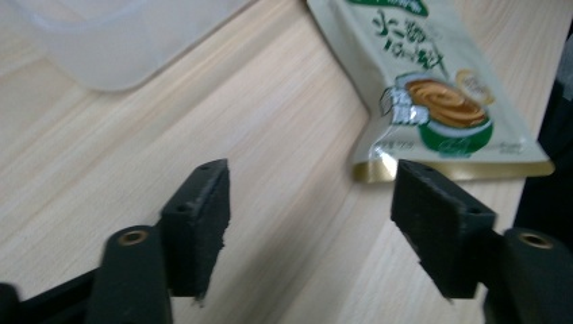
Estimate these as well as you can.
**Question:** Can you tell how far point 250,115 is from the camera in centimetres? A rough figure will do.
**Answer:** approximately 16 centimeters

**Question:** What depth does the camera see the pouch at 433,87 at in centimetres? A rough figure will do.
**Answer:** approximately 17 centimeters

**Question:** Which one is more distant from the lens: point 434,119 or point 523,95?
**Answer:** point 523,95

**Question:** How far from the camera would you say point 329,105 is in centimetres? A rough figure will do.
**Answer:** approximately 17 centimeters

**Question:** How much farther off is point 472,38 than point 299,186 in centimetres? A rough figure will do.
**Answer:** approximately 7 centimeters

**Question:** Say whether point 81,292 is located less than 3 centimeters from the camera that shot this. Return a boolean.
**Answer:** false

